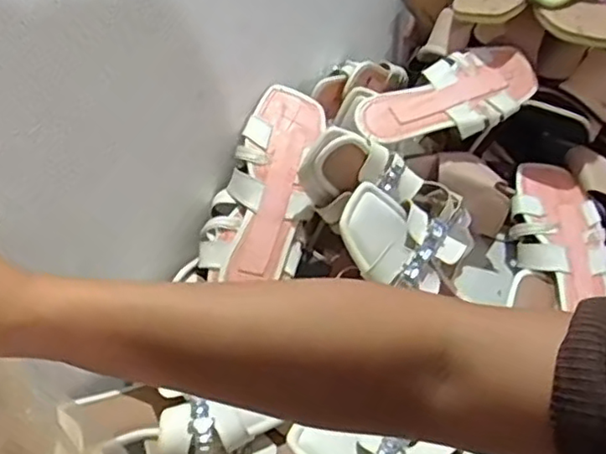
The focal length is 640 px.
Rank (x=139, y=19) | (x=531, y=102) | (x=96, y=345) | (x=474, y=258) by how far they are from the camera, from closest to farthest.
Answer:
(x=96, y=345)
(x=139, y=19)
(x=531, y=102)
(x=474, y=258)

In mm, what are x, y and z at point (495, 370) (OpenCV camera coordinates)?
(85, 64, 283)

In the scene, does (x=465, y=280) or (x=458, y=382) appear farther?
(x=465, y=280)

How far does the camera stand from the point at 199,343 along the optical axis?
0.925 feet

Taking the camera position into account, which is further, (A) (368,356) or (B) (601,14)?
(B) (601,14)

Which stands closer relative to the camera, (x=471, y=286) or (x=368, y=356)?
(x=368, y=356)

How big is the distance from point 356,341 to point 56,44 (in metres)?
0.316

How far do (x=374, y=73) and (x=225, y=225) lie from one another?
0.251 metres

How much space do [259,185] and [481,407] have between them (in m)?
0.394

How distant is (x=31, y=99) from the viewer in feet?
1.495

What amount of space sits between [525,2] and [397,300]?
1.676ft

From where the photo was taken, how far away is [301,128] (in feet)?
2.177

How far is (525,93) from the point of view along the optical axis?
0.706 m

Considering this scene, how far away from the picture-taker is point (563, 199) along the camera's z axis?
718 mm

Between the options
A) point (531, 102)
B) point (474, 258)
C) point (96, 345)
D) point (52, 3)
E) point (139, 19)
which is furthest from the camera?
point (474, 258)

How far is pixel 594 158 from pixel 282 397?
58.2 cm

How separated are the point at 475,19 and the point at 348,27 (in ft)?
0.939

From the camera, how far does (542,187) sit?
2.386 ft

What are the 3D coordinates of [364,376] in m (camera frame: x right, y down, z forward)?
(0.028, 0.069, 0.294)

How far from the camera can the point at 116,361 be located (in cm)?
27.7

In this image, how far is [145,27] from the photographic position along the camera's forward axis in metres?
0.506

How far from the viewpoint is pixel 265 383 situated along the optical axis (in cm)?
29.1

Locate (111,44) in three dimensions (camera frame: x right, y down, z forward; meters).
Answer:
(-0.147, -0.140, 0.490)
